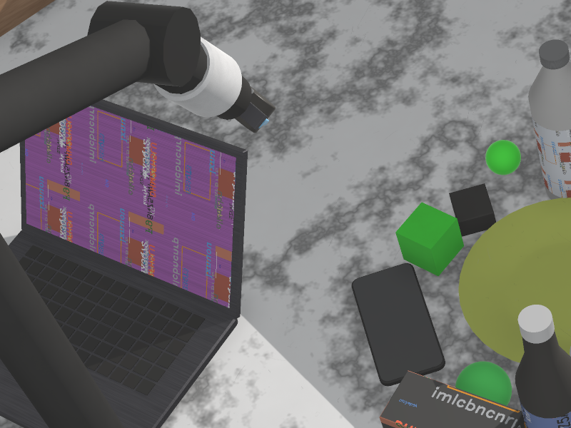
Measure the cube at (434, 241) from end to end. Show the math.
True size ≈ 6.6 cm
Edges: (407, 219), (453, 257)
Size in pixels = √((453 − 407)² + (257 − 219)²) = 60 px
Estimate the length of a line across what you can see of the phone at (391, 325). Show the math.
True size ≈ 7.1 cm
Edges: (366, 334), (429, 314)
Size in pixels = √((429 − 366)² + (334 − 314)²) = 66 px
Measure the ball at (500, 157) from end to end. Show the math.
True size ≈ 3.9 cm
Edges: (485, 157), (520, 157)
Size in pixels = 520 − 485 = 35 px
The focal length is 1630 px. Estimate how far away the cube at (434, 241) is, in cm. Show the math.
Distance = focal length × true size / size in pixels = 1630 × 6.6 / 60 = 179.3 cm
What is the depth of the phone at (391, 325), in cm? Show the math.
Distance = focal length × true size / size in pixels = 1630 × 7.1 / 66 = 175.3 cm
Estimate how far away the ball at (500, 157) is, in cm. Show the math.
Distance = focal length × true size / size in pixels = 1630 × 3.9 / 35 = 181.6 cm
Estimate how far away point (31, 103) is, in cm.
117.9
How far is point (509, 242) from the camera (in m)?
1.768
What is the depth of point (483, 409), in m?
1.565
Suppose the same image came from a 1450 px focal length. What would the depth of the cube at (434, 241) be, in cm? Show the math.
Distance = focal length × true size / size in pixels = 1450 × 6.6 / 60 = 159.5 cm
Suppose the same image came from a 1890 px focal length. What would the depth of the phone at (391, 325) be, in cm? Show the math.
Distance = focal length × true size / size in pixels = 1890 × 7.1 / 66 = 203.3 cm
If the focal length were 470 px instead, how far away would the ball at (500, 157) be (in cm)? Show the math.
Distance = focal length × true size / size in pixels = 470 × 3.9 / 35 = 52.4 cm
